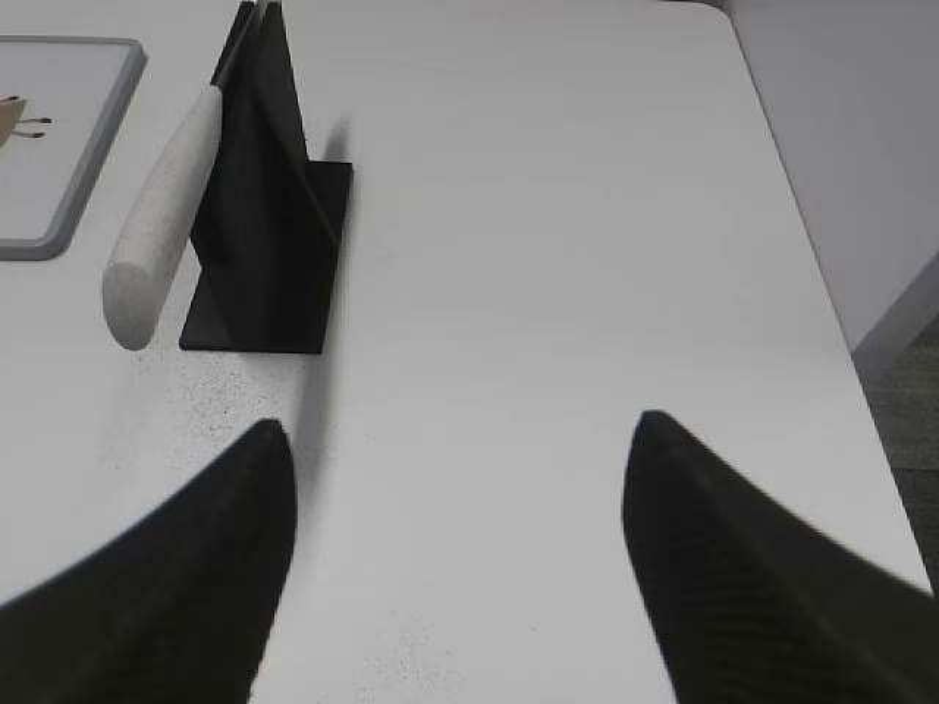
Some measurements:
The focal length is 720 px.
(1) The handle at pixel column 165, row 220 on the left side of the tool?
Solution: Yes.
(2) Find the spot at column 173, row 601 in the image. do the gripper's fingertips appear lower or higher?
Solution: Higher.
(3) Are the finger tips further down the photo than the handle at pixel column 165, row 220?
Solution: Yes.
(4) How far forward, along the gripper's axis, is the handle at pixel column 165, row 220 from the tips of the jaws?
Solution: 15.4 cm.
